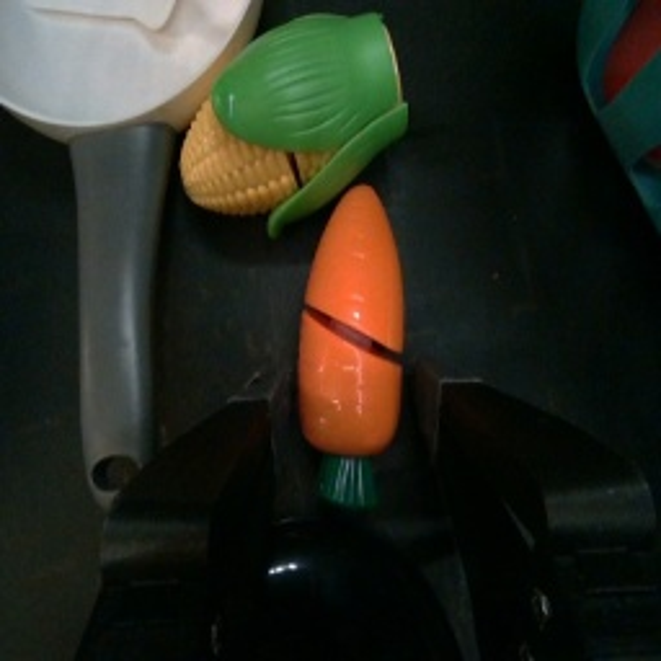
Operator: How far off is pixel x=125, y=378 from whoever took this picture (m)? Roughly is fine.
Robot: The distance from the camera to pixel x=125, y=378 comes out to 0.12 meters.
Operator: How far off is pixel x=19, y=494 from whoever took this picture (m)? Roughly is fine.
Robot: The distance from the camera to pixel x=19, y=494 comes out to 0.13 meters.
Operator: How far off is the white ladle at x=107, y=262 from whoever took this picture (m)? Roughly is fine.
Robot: The distance from the camera to the white ladle at x=107, y=262 comes out to 0.12 meters.
